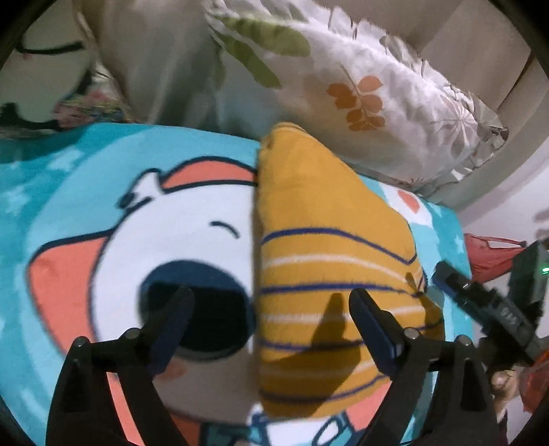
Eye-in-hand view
Could you figure out which of the surface at (408, 336) and the leaf-print pillow at (360, 96) is farther away?
Answer:
the leaf-print pillow at (360, 96)
The surface at (151, 193) or the surface at (381, 145), farther from camera?
Answer:
the surface at (381, 145)
Guess how far the surface at (151, 73) is from the lens.
Answer:
Roughly 7.7in from the viewpoint.
